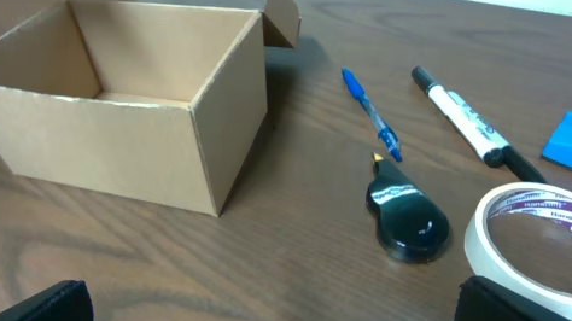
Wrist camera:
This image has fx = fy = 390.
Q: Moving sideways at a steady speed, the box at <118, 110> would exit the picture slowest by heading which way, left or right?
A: right
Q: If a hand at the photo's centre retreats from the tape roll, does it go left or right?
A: left
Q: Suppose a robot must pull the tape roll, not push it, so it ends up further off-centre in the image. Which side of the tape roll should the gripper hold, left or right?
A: right
